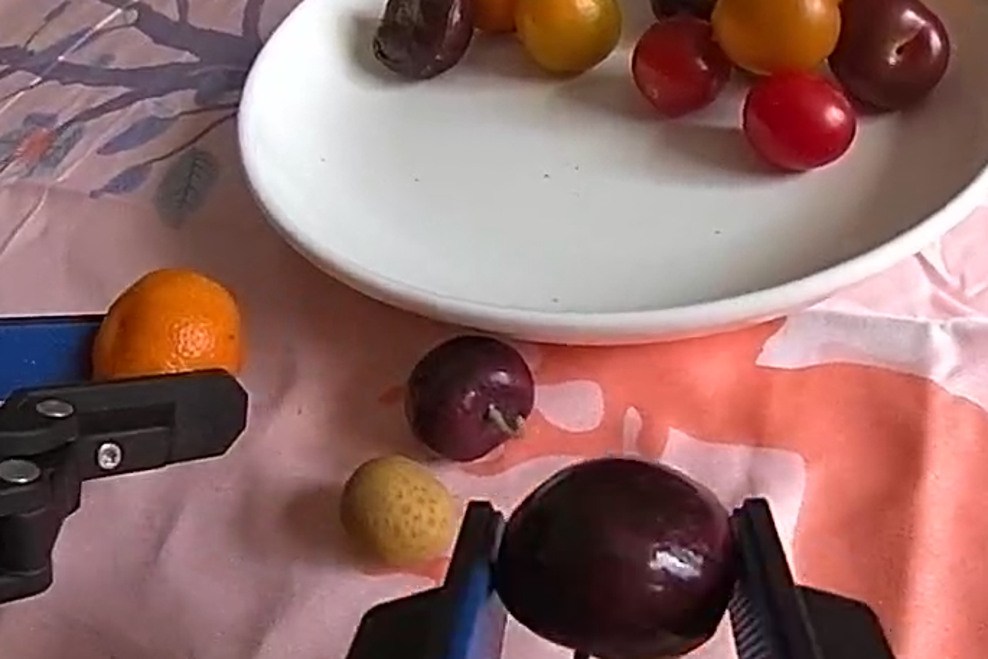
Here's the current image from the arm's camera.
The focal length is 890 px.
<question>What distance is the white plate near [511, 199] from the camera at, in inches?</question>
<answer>~10.3 inches</answer>
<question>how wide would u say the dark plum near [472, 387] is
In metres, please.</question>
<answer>~0.030 metres</answer>
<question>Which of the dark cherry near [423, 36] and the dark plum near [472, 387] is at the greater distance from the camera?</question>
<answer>the dark cherry</answer>
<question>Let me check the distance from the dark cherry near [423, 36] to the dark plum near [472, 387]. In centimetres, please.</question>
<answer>~15.2 centimetres</answer>
